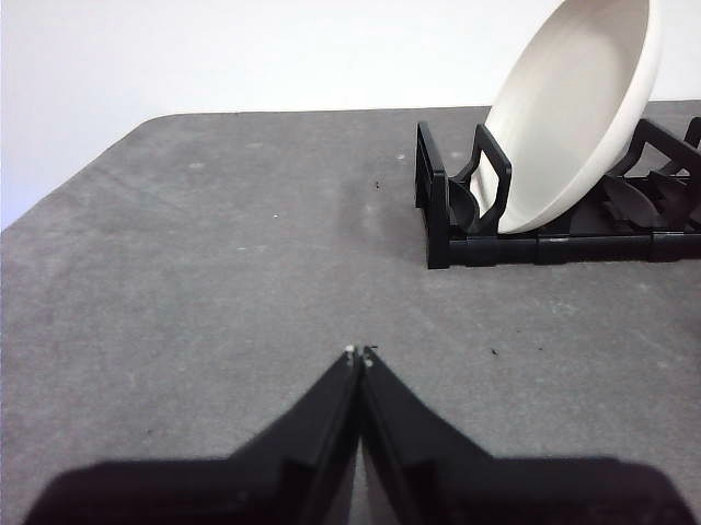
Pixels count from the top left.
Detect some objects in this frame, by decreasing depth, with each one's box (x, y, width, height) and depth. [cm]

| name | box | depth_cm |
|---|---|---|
| white plate | [471, 0, 191, 233] | 38.2 |
| black dish rack | [415, 117, 286, 152] | 38.2 |

